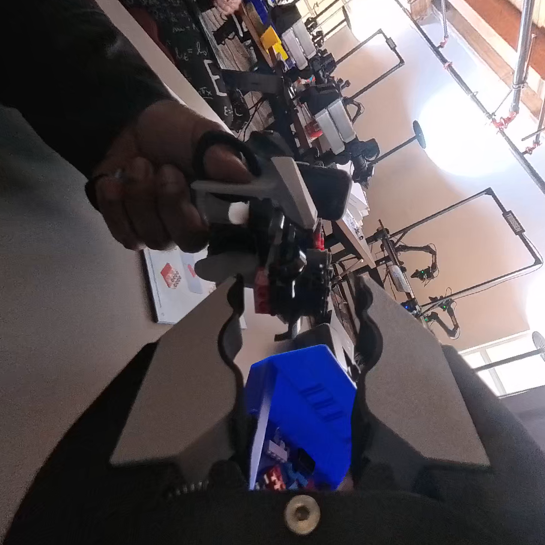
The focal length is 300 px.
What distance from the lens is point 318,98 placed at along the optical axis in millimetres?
1224

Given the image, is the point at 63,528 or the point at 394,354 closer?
the point at 63,528

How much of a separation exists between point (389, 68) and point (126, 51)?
5255mm

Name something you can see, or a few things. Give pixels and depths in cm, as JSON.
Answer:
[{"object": "table", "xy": [21, 298], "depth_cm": 18.9}, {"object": "model", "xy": [294, 278], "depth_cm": 13.1}, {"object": "bin", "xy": [305, 395], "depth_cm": 29.6}]

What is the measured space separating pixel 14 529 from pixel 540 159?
5020 mm

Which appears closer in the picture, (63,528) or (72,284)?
(63,528)

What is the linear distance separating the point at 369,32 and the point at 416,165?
7.741 ft

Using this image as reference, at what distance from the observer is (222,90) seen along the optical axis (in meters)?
1.182

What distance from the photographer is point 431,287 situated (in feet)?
11.965

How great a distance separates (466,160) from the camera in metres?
3.993

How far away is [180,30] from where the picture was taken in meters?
1.104

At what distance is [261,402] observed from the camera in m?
0.238

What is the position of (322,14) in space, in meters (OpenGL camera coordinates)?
(0.884, 4.177, -5.480)

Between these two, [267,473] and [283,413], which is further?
[283,413]

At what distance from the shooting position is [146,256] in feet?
0.929

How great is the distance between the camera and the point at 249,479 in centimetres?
18.8

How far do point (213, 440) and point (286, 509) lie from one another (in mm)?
24

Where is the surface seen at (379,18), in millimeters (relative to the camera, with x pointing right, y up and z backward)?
(1765, 4020, -5231)
